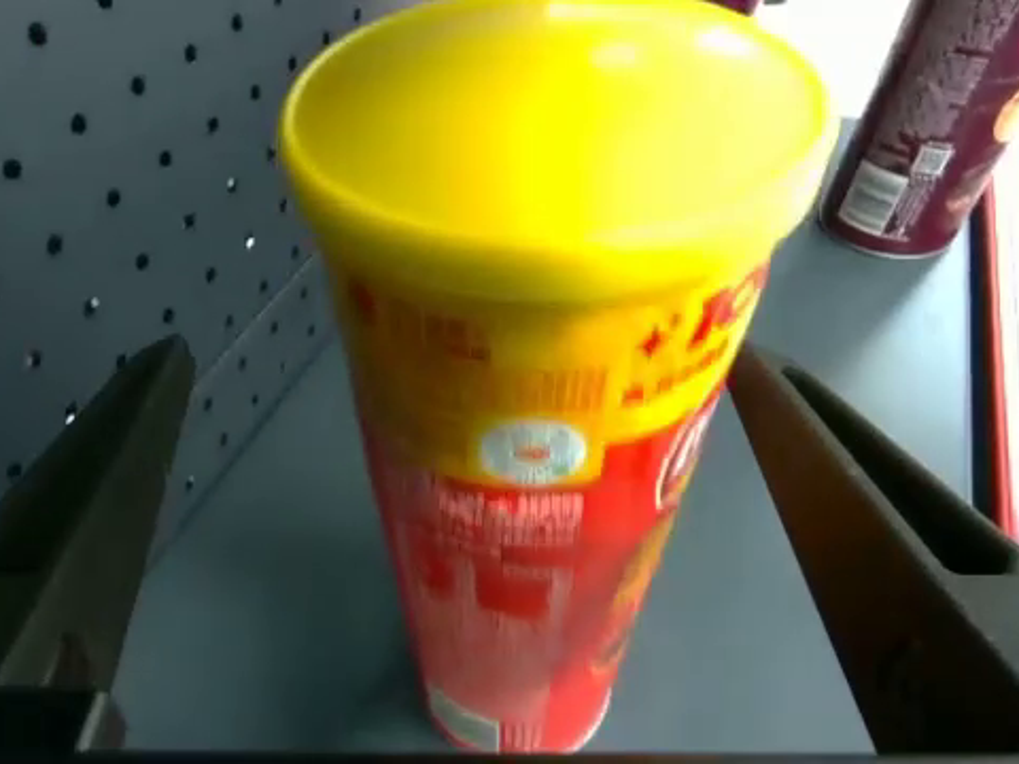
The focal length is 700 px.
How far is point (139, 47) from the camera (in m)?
0.223
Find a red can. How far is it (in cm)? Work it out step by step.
Position in the image: (977, 49)
Opposite edges: (883, 72), (1006, 144)
Size in pixels = √((1006 − 883)² + (144 − 72)²) = 143 px
Physical size ≈ 6.2 cm
Depth = focal length × physical size ÷ size in pixels = 700 × 6.2 ÷ 143 = 30.3 cm
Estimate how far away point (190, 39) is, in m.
0.237
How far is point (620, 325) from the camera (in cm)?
7.9
